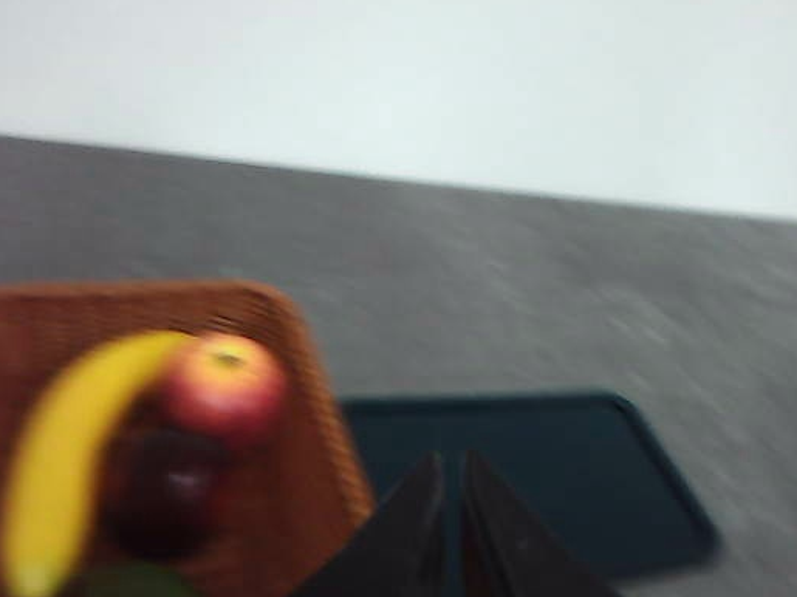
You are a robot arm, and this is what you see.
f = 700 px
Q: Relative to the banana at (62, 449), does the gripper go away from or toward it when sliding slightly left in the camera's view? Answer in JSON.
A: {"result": "toward"}
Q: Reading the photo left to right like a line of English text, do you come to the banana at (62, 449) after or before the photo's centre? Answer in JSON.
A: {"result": "before"}
